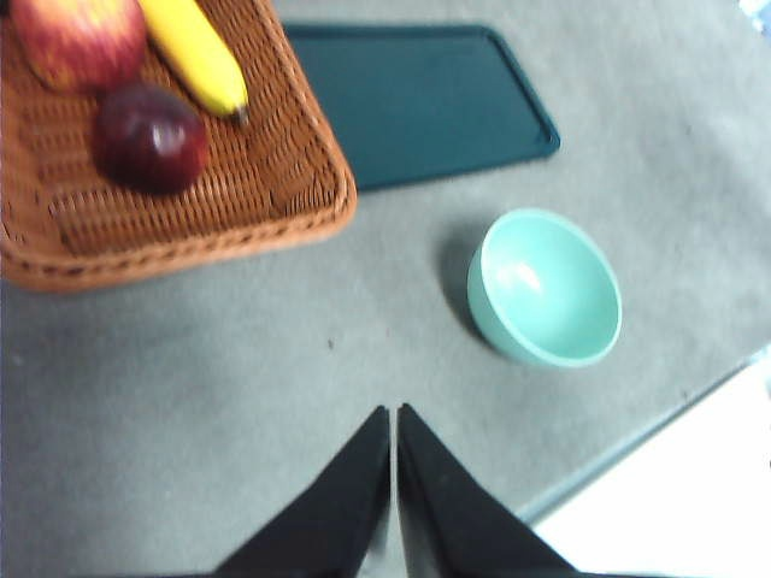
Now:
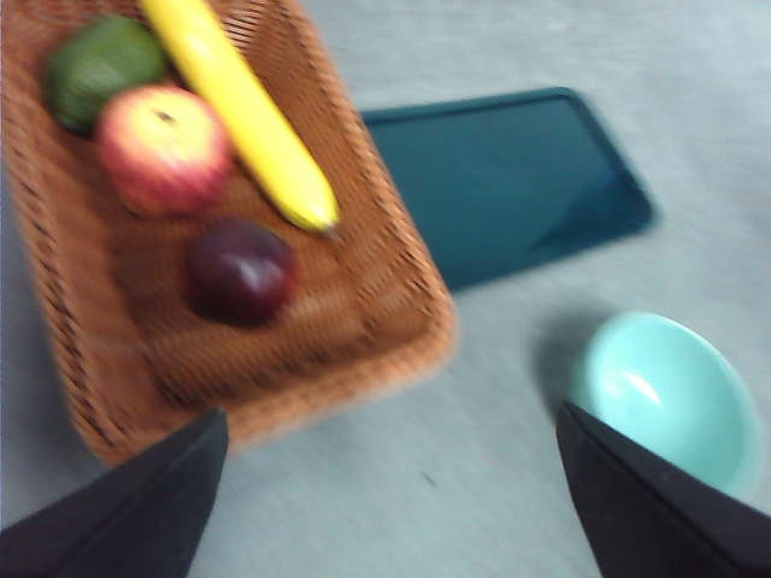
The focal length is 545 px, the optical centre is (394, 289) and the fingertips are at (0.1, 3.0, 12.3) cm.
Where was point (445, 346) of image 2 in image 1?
[345, 216]
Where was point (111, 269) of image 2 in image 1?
[23, 133]
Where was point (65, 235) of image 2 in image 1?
out of view
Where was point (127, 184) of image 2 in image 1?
[41, 50]
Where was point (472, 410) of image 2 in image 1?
[376, 291]
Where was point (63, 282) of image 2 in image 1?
out of view
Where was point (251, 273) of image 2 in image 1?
[157, 132]
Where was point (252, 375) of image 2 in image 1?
[157, 236]
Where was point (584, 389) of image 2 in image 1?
[477, 274]
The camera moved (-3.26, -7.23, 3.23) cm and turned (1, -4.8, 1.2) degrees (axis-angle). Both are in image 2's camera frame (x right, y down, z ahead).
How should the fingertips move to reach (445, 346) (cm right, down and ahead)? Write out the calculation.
In image 1: (345, 216)
Lens distortion: small
With the camera's turn undone = (345, 216) rotated by (-1, 4.8, -1.2) degrees = (389, 227)
Shift in y = 227 - 346 = -119 px
Pixels from centre = 227 - 289 = -62 px
Depth = (focal length * move down - pixels from centre * move ahead) / shift = (545 * (-7.23) - (-62) * 3.23) / (-119) = (-3940.35 - (-200.26)) / (-119) = -3740.09 / (-119) = 31.4 cm
Right of the camera = (x - centre x) * depth / focal length = (445 - 394) * 31.4 / 545 = 2.9 cm
Down from the camera = (y - centre y) * depth / focal length = (346 - 289) * 31.4 / 545 = 3.3 cm
From the fingertips = (right, down, depth) - fingertips = (2.9, 3.3, 31.4) - (0.1, 3.0, 12.3) = (2.8, 0.3, 19.1) cm
Between the fingers? no
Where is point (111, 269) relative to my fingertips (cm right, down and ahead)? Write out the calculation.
In image 1: (23, 133)
Lens distortion: small
With the camera's turn undone = (23, 133) rotated by (-1, 4.8, -1.2) degrees = (85, 158)
Shift in y = 158 - 269 = -111 px
Pixels from centre = 158 - 289 = -131 px
Depth = (focal length * move down - pixels from centre * move ahead) / shift = (545 * (-7.23) - (-131) * 3.23) / (-111) = (-3940.35 - (-423.13)) / (-111) = -3517.22 / (-111) = 31.7 cm
Right of the camera ≈ -16.3 cm
Down from the camera ≈ -1.2 cm
From the fingertips = (right, down, depth) - fingertips = (-16.3, -1.2, 31.7) - (0.1, 3.0, 12.3) = (-16.4, -4.2, 19.4) cm
Between the fingers? no
